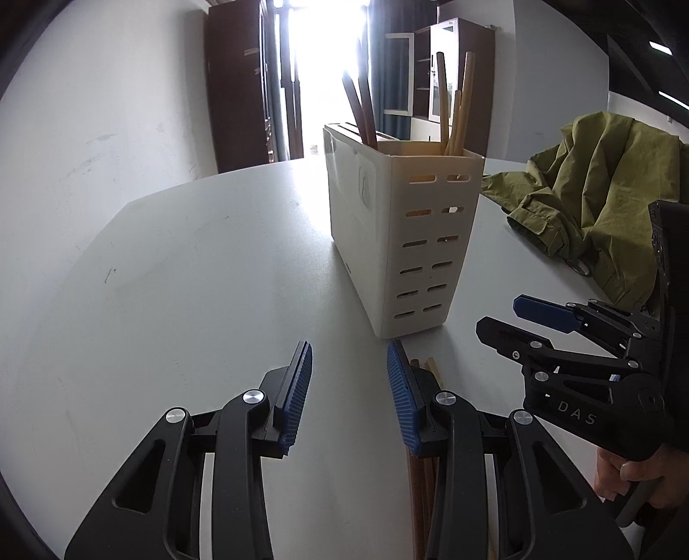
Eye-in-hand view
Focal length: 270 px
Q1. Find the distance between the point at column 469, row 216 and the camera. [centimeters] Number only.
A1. 17.0

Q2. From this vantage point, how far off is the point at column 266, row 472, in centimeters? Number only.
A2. 14.7

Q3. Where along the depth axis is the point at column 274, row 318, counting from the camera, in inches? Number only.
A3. 10.4

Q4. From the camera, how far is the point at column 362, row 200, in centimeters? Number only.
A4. 19.2

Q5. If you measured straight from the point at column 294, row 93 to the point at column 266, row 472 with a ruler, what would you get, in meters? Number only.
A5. 3.344

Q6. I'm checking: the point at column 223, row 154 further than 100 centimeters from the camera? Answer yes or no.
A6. yes

